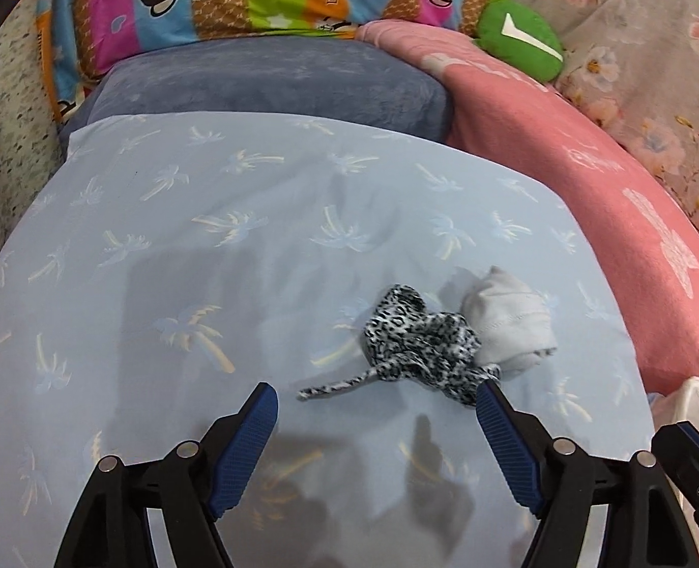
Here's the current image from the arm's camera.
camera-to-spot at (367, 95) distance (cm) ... 50
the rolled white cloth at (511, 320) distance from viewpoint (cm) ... 16
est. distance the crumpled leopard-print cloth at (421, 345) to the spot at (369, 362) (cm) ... 3
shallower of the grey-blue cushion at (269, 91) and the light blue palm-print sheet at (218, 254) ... light blue palm-print sheet
